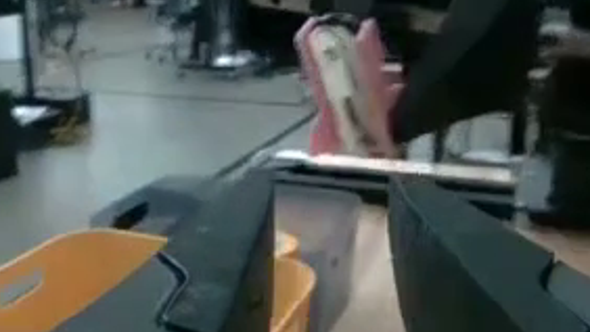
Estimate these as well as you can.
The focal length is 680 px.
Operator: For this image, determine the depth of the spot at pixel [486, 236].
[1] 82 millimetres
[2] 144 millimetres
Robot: [1]
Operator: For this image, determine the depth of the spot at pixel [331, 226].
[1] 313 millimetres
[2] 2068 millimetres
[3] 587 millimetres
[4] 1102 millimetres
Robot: [3]
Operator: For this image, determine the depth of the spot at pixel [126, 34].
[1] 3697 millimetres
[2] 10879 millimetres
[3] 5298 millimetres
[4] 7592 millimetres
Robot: [3]
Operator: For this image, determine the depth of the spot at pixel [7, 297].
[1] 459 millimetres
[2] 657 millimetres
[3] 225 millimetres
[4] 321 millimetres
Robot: [1]
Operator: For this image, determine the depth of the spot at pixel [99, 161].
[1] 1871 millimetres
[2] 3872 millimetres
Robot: [2]
